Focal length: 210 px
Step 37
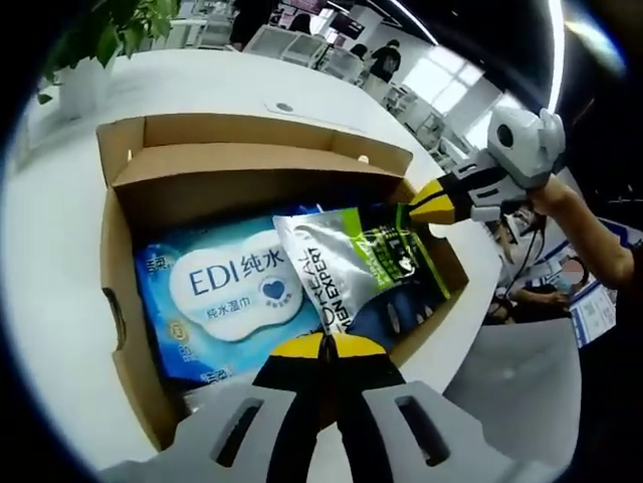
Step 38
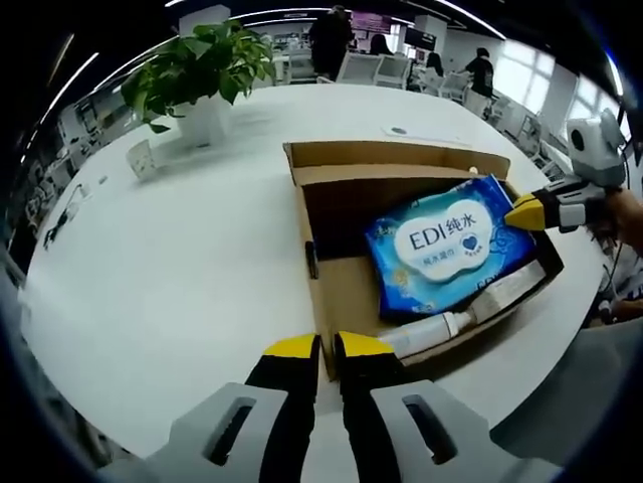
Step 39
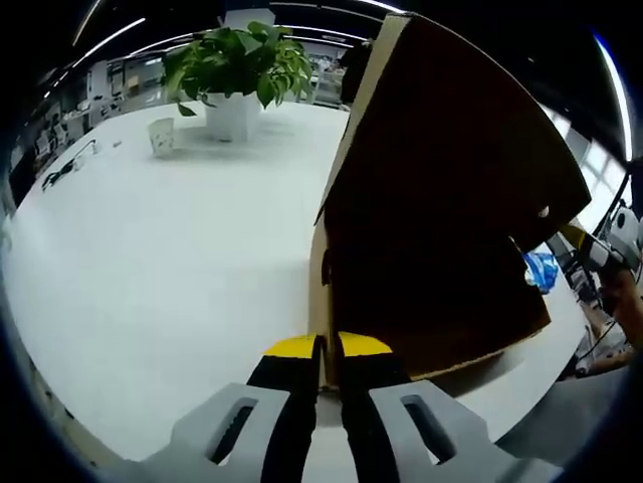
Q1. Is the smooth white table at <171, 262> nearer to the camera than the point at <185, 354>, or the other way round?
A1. point at <185, 354>

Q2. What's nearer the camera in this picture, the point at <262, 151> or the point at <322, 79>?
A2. point at <262, 151>

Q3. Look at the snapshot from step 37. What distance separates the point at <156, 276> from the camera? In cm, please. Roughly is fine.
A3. 11

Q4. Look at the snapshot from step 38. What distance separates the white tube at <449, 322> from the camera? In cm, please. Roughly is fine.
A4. 16

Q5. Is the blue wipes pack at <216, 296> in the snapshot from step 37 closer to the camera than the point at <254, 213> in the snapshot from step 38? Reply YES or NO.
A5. YES

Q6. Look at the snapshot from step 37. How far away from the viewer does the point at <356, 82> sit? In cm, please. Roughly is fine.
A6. 265

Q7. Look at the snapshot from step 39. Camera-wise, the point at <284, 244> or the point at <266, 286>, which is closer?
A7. point at <266, 286>

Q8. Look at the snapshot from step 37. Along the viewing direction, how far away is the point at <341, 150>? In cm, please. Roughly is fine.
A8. 32

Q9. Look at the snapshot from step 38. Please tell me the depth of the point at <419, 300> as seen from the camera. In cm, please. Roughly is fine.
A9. 17

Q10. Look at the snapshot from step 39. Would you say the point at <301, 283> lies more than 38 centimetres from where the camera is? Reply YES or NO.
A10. NO

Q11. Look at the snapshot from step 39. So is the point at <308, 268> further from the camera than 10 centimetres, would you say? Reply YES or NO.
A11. YES

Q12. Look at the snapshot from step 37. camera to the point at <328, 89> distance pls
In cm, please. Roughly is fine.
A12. 65

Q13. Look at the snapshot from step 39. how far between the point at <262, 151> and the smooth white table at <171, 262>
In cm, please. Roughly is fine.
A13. 32

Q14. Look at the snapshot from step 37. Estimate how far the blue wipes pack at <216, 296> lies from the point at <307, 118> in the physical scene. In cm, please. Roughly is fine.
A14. 42

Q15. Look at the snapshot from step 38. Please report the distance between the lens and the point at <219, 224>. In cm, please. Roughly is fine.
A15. 27

